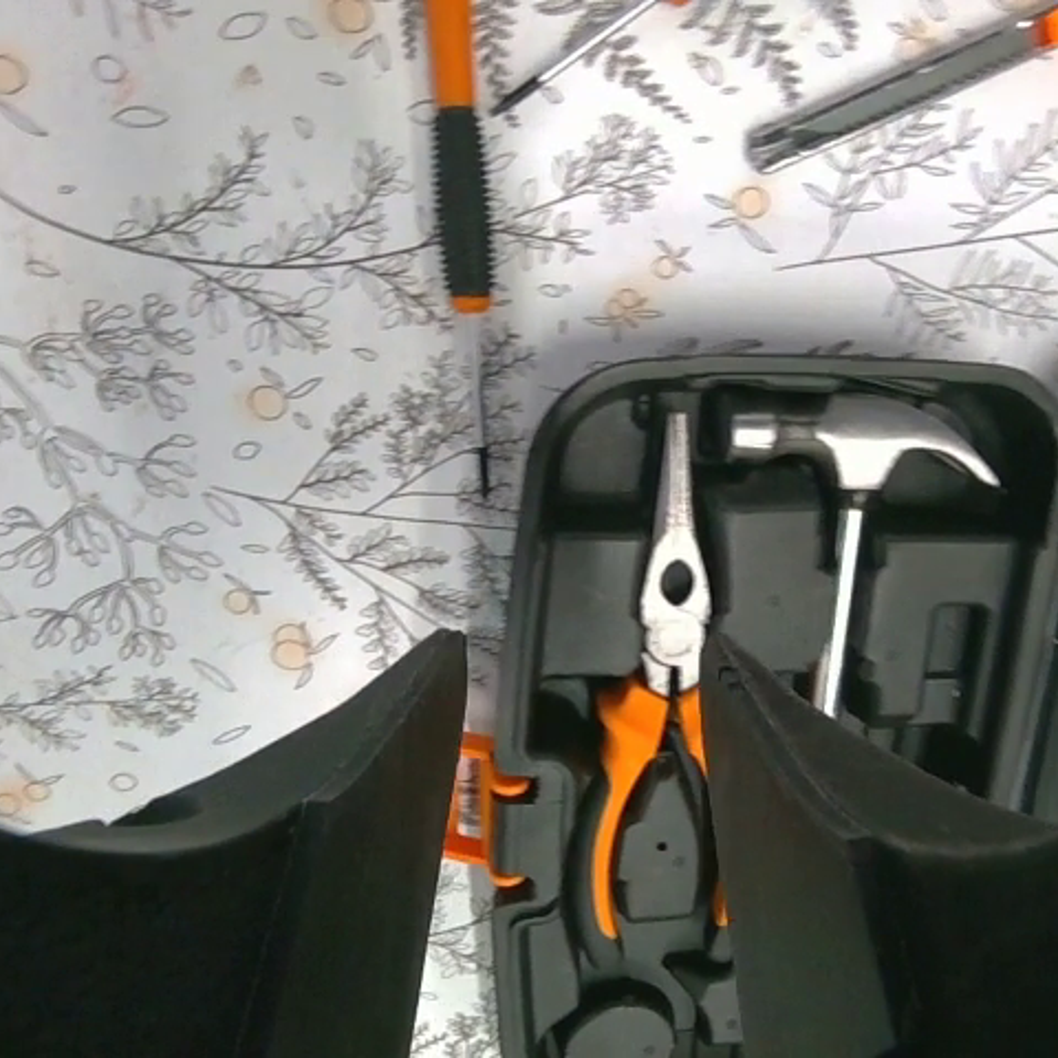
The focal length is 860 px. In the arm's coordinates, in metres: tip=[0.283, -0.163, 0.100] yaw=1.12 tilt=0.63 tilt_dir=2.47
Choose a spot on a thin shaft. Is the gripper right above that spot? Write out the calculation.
Thin shaft: at (851, 516)
Spot straight below the gripper: (543, 554)
Offset right in the image ≈ 0.081 m
Offset up in the image ≈ 0.006 m
Image right, in the arm's axes = (cos(yaw), sin(yaw)) = (cos(1.12), sin(1.12)) = (0.436, 0.900)
Image up, in the arm's axes = (-sin(yaw), cos(yaw)) = (-0.900, 0.436)
Move = offset right * image right + offset up * image up = 0.081 * (0.436, 0.900) + 0.006 * (-0.900, 0.436) = (0.030, 0.076) m
Target = tip + move = (0.283, -0.163) + (0.030, 0.076) = (0.313, -0.087) m
Length of the move = sqrt(0.030^2 + 0.076^2) = 0.082 m
Lined up (within 0.02 m)? 0.082 >= 0.02, so no
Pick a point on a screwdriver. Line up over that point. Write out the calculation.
Screwdriver: at (459, 175)
Spot straight below the gripper: (543, 554)
Offset right in the image ≈ -0.017 m
Offset up in the image ≈ 0.087 m
Image right, in the arm's axes = (cos(yaw), sin(yaw)) = (cos(1.12), sin(1.12)) = (0.436, 0.900)
Image up, in the arm's axes = (-sin(yaw), cos(yaw)) = (-0.900, 0.436)
Move = offset right * image right + offset up * image up = -0.017 * (0.436, 0.900) + 0.087 * (-0.900, 0.436) = (-0.086, 0.023) m
Target = tip + move = (0.283, -0.163) + (-0.086, 0.023) = (0.197, -0.140) m
Length of the move = sqrt((-0.086)^2 + 0.023^2) = 0.089 m
Lined up before moving (within 0.02 m)? 0.089 >= 0.02, so no
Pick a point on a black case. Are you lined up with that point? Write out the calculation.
Black case: at (984, 585)
Spot straight below the gripper: (543, 554)
Offset right in the image ≈ 0.121 m
Offset up in the image ≈ -0.015 m
Image right, in the arm's axes = (cos(yaw), sin(yaw)) = (cos(1.12), sin(1.12)) = (0.436, 0.900)
Image up, in the arm's axes = (-sin(yaw), cos(yaw)) = (-0.900, 0.436)
Move = offset right * image right + offset up * image up = 0.121 * (0.436, 0.900) + (-0.015) * (-0.900, 0.436) = (0.066, 0.102) m
Target = tip + move = (0.283, -0.163) + (0.066, 0.102) = (0.349, -0.061) m
Length of the move = sqrt(0.066^2 + 0.102^2) = 0.121 m
Lined up (within 0.02 m)? 0.121 >= 0.02, so no
